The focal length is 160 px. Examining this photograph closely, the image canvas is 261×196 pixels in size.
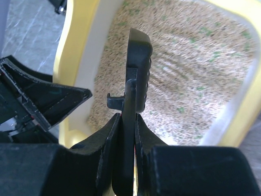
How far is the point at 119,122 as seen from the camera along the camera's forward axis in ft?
0.410

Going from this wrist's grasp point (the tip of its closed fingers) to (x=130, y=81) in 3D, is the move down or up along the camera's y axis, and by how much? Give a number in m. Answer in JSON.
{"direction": "up", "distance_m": 0.034}

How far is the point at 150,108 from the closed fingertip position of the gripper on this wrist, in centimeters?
18.0

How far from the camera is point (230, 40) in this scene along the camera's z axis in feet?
0.806

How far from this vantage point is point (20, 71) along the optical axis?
18.8 centimetres

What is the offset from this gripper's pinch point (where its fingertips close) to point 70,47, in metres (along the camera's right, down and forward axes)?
(-0.087, -0.091, 0.082)

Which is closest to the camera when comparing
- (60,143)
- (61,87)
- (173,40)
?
(61,87)

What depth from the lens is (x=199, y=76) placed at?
0.279 m

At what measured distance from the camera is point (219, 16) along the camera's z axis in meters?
0.241

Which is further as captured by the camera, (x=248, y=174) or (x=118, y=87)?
(x=118, y=87)

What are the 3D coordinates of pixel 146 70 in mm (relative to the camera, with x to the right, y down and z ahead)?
(14, -28, 172)

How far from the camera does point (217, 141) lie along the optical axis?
0.282 metres

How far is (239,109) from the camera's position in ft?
0.821

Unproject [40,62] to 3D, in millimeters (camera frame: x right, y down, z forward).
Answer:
(-265, -96, 450)

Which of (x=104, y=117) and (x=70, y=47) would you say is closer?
(x=70, y=47)

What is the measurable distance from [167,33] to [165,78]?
0.259 feet

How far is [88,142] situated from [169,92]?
0.239m

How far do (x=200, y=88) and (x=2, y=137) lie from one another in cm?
47.5

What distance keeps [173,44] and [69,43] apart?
0.169 meters

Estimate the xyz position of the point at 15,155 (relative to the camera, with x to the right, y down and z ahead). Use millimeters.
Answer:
(-24, 12, 33)

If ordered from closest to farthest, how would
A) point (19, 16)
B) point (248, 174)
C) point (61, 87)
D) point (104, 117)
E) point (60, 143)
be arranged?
point (248, 174) < point (61, 87) < point (60, 143) < point (104, 117) < point (19, 16)

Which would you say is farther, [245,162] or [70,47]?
[70,47]

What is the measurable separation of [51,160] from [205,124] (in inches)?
11.68

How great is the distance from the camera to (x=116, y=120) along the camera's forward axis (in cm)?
12.3

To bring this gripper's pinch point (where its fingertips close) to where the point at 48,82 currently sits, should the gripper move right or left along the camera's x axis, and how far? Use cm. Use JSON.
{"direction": "left", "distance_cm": 11.2}

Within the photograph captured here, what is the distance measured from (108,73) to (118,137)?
0.786 feet

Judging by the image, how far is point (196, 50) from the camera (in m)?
0.270
